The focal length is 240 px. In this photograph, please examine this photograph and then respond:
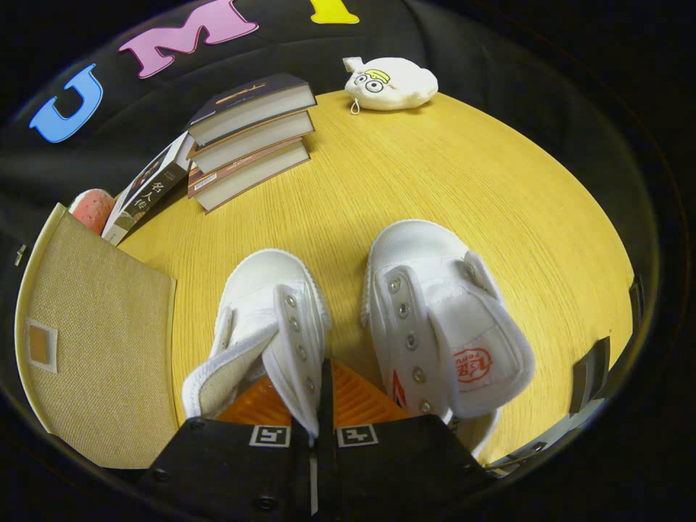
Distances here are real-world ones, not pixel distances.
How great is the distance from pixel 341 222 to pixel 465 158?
193 mm

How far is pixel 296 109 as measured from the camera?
0.228 m

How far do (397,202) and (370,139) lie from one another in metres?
0.149

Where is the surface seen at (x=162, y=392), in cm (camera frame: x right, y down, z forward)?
(-16.3, 13.8, 13.3)

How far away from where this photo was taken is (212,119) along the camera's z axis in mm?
199

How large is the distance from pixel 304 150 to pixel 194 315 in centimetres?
26.5

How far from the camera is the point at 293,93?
207mm

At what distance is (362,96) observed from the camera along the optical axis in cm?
31.2

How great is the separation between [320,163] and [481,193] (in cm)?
20.1

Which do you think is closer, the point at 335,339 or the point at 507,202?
the point at 335,339

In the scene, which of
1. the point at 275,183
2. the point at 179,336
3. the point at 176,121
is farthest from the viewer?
the point at 176,121

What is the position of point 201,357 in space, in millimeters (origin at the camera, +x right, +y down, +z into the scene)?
(-133, 104, 173)

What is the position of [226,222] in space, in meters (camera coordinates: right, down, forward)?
(-0.146, -0.056, 0.259)

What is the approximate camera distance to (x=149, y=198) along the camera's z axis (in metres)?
0.270

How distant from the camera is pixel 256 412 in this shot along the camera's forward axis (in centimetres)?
7.3

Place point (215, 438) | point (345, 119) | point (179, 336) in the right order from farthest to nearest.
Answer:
point (345, 119), point (179, 336), point (215, 438)

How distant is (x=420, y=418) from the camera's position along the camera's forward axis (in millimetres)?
65

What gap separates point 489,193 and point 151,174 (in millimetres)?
477

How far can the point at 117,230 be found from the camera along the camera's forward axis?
0.274 metres

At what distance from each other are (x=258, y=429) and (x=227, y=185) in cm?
30.1

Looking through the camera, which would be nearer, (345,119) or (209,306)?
(209,306)

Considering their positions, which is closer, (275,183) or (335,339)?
(335,339)

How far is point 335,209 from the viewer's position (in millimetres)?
237
